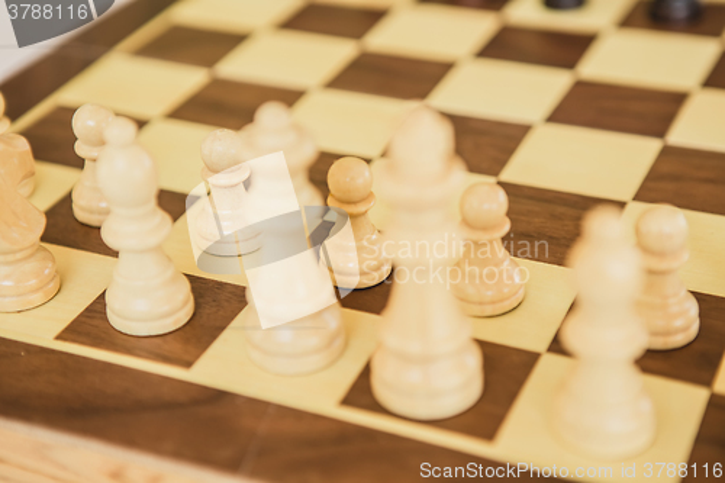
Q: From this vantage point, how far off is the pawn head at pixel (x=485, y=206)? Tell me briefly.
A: Roughly 435 millimeters from the viewpoint.
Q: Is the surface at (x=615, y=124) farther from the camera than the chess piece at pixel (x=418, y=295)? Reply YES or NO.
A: YES
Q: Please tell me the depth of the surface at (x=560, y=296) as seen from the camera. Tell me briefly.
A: Around 459 millimeters.
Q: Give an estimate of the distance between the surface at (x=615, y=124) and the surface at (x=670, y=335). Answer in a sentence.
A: It comes to 169 millimeters.
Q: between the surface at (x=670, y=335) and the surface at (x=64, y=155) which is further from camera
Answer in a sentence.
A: The surface at (x=64, y=155) is further away.
